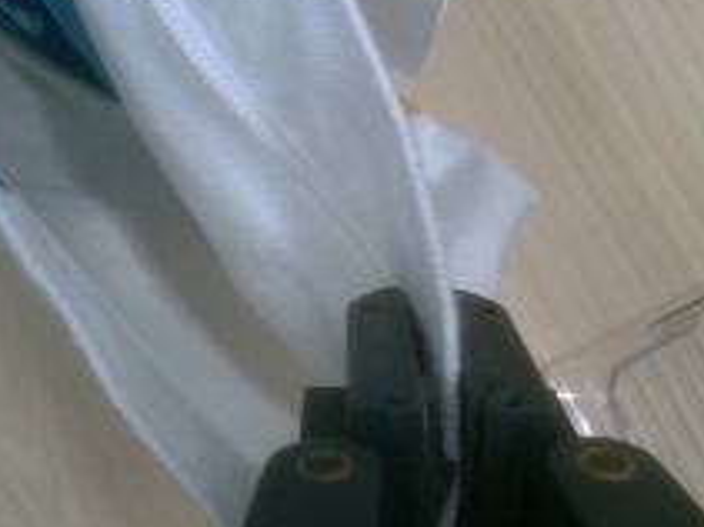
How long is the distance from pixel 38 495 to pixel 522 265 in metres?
0.21

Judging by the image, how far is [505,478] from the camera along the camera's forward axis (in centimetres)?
7.6

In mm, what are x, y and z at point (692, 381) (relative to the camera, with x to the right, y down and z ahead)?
(139, 48, 293)

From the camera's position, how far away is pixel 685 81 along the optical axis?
311 mm

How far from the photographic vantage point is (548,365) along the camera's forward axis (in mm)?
291

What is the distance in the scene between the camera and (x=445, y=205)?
28.7 cm

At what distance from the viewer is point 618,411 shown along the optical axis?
28.9cm

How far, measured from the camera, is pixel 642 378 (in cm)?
29.2

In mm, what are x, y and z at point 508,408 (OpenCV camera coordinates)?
(17, 15, 76)

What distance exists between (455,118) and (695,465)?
17.1cm

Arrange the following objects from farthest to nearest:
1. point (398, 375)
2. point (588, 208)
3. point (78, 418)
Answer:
1. point (588, 208)
2. point (78, 418)
3. point (398, 375)

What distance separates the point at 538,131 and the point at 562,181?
0.91 inches

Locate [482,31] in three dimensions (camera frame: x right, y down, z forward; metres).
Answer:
(0.055, -0.097, 0.310)

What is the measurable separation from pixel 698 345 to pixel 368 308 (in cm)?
24.0

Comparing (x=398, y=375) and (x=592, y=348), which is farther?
(x=592, y=348)

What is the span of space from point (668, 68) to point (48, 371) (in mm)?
284

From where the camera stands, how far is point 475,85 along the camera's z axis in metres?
0.31

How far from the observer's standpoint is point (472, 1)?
0.31 metres

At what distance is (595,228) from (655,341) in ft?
0.17

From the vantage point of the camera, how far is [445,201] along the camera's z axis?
11.31 inches

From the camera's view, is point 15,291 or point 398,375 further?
point 15,291

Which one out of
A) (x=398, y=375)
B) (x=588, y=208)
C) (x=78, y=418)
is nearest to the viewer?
(x=398, y=375)

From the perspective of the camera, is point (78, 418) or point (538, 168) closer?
point (78, 418)
